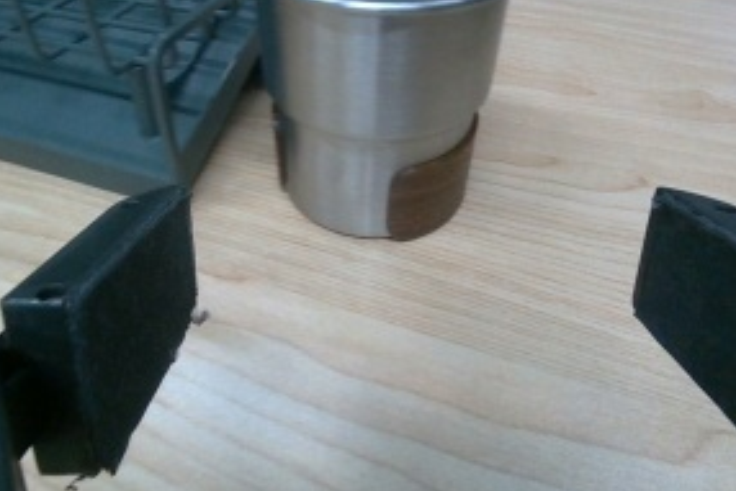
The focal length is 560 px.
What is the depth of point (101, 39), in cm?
16.3
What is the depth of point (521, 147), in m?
0.224
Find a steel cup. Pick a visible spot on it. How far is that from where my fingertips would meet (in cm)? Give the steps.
Where the fingertips would meet: at (403, 235), depth ≈ 11.2 cm
Steel cup: at (382, 65), depth ≈ 13.7 cm
Forward = object depth − fingertip depth = 13.7 − 11.2 = 2.5 cm
Right of the fingertips ≈ -0.3 cm
Down from the fingertips ≈ -4.0 cm
Total distance = √(forward² + right² + down²) = √(2.5² + (-0.3)² + (-4.0)²) = 4.7 cm
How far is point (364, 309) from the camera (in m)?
0.164
